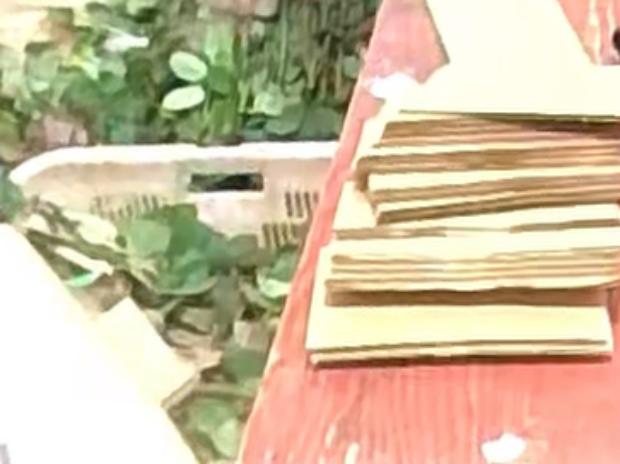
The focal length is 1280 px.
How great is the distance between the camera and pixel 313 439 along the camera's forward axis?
0.580 meters

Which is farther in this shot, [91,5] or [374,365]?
[91,5]

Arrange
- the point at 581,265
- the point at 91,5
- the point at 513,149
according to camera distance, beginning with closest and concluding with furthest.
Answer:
the point at 581,265, the point at 513,149, the point at 91,5

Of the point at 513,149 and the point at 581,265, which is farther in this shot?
the point at 513,149

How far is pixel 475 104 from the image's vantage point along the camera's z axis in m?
0.704

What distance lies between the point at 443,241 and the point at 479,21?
9.36 inches

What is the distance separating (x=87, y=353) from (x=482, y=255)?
1.051 feet

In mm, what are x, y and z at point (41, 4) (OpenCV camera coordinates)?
(-512, -437, 2461)

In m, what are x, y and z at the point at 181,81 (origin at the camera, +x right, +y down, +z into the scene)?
(-0.192, -0.228, 1.925)

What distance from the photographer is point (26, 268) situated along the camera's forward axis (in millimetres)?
332

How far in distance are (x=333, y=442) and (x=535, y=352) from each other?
10.5 cm

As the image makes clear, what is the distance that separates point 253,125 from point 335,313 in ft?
3.767

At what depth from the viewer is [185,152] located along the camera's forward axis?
1485mm

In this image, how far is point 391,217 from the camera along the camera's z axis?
24.85 inches

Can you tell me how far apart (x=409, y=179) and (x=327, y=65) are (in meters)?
1.153

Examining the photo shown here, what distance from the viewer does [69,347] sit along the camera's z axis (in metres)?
0.323

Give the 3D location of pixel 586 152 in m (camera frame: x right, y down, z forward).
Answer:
(0.143, -0.041, 0.653)

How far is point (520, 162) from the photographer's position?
654 millimetres

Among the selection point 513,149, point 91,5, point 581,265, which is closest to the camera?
point 581,265

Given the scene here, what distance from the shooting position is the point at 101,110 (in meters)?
2.096

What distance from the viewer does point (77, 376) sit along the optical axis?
31.9 cm

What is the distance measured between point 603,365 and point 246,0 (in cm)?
137.5
